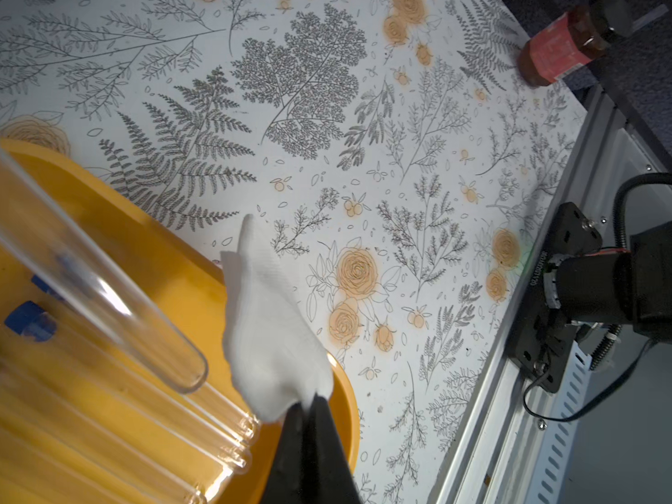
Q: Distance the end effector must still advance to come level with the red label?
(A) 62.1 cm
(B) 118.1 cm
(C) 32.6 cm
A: (C) 32.6 cm
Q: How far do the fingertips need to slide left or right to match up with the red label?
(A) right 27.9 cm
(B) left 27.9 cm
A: (A) right 27.9 cm
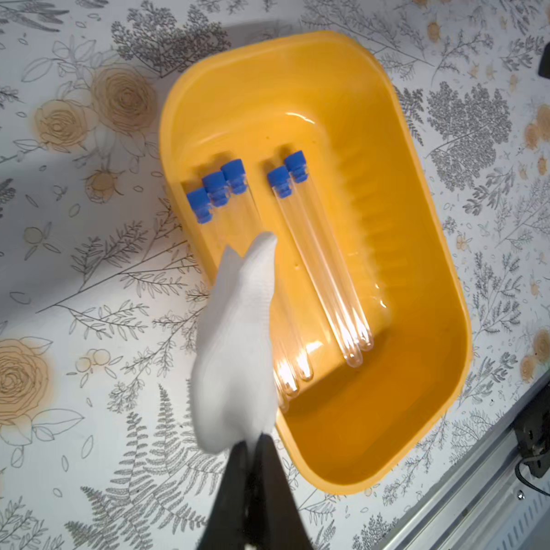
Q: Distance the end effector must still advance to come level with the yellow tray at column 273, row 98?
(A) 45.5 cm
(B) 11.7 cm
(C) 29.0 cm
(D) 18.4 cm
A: (D) 18.4 cm
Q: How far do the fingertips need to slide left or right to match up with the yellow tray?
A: right 1.8 cm
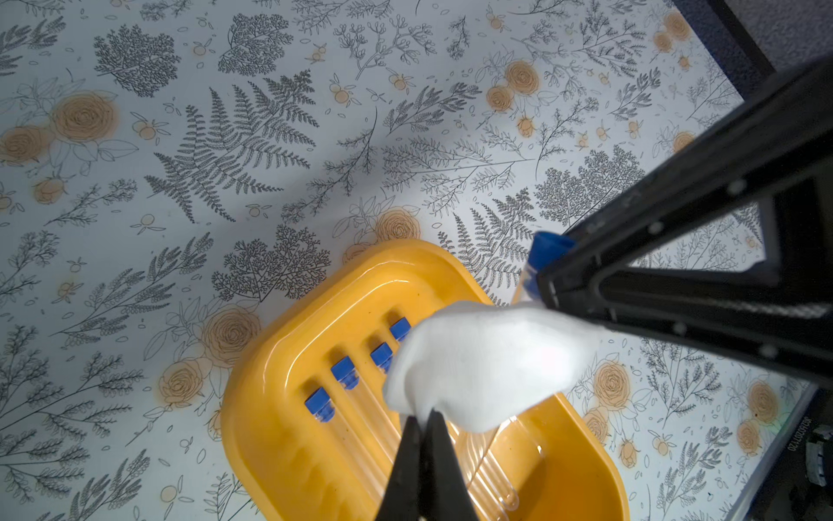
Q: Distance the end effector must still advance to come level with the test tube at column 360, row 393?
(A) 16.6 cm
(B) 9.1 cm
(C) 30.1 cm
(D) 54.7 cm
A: (B) 9.1 cm
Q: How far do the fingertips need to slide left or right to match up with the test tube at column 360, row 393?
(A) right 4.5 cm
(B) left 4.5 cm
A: (B) left 4.5 cm
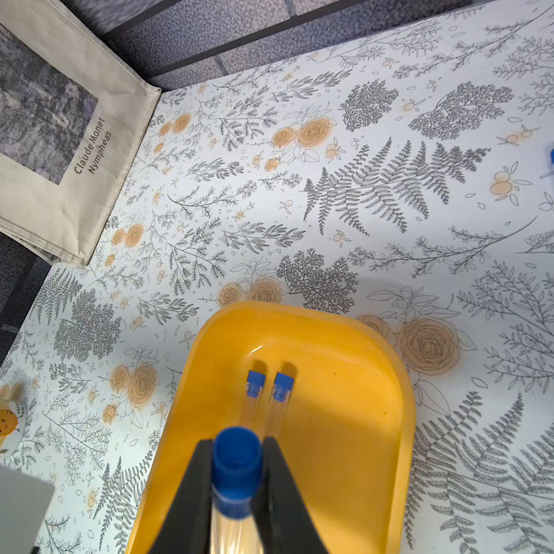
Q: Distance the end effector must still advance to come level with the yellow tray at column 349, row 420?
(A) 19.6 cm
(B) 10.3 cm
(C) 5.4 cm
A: (B) 10.3 cm
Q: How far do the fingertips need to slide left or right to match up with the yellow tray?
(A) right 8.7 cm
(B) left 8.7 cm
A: (A) right 8.7 cm
